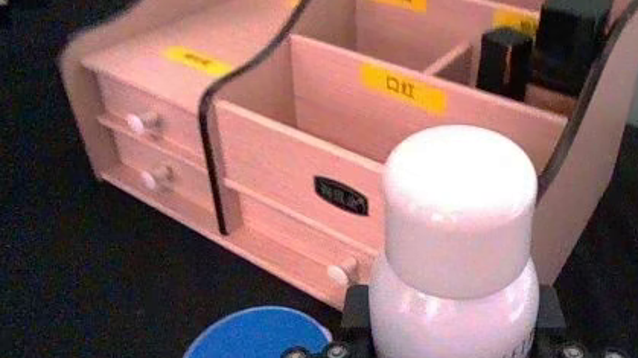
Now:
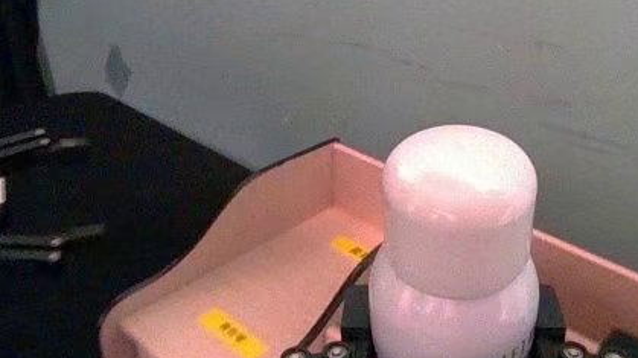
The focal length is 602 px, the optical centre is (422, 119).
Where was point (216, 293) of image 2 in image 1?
[176, 37]
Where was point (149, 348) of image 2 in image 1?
[114, 74]
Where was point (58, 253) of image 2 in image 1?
[4, 0]
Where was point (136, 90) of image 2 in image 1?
out of view
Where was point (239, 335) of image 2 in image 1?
[204, 61]
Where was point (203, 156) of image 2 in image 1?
out of view
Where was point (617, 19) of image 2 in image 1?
out of view
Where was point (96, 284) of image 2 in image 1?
[48, 82]
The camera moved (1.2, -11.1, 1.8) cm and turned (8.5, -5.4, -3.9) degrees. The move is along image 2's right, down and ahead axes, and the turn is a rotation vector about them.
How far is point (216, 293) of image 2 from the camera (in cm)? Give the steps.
Same point in image 1: (176, 37)
Lens distortion: small
Corrected for the turn = (176, 37) rotated by (-8.5, 5.4, 3.9) degrees = (245, 114)
Shift in y = 114 − 293 = -179 px
Pixels from centre = 114 − 119 = -5 px
Depth = (focal length × move down − pixels from centre × move ahead) ÷ shift = (602 × (-11.1) − (-5) × 1.8) ÷ (-179) = (-6682.2 − (-9)) ÷ (-179) = -6673.2 ÷ (-179) = 37.3 cm
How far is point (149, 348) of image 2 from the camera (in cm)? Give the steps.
Same point in image 1: (114, 74)
Lens distortion: small
Corrected for the turn = (114, 74) rotated by (-8.5, 5.4, 3.9) degrees = (184, 145)
Shift in y = 145 − 348 = -203 px
Pixels from centre = 145 − 119 = 26 px
Depth = (focal length × move down − pixels from centre × move ahead) ÷ shift = (602 × (-11.1) − 26 × 1.8) ÷ (-203) = (-6682.2 − 46.8) ÷ (-203) = -6729 ÷ (-203) = 33.1 cm
